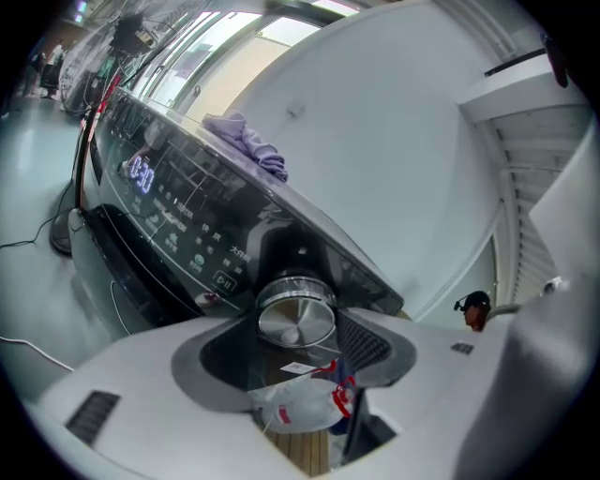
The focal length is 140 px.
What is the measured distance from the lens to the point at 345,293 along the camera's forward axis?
11.6cm

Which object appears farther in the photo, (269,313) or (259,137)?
(259,137)

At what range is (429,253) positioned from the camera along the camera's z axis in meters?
0.881

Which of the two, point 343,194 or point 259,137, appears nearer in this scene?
point 259,137

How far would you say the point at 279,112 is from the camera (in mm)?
666

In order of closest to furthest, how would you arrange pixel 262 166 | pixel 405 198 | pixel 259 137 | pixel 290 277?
pixel 290 277, pixel 262 166, pixel 259 137, pixel 405 198

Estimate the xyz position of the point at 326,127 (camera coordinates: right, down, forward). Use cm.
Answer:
(15.9, -65.8, 68.1)

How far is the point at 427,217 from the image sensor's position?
0.799 m

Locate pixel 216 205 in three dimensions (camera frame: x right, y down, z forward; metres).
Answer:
(-0.056, -0.024, 0.086)

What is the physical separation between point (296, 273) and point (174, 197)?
0.112 m

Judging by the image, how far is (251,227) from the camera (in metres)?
0.092

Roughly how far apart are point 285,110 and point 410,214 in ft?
3.379

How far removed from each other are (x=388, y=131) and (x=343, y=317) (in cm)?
105.1

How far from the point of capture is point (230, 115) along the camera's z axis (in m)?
0.302

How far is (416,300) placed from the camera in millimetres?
1023

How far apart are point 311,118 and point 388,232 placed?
2.825 ft

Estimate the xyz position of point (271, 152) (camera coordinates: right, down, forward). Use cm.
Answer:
(-7.1, -22.8, 32.7)

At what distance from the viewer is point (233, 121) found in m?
0.307

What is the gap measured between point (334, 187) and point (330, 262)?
2.559ft

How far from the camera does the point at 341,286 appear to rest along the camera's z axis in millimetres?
111

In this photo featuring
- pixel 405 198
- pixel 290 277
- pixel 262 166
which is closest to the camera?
pixel 290 277

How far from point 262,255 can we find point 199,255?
51 millimetres

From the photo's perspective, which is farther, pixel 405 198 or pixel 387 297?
pixel 405 198
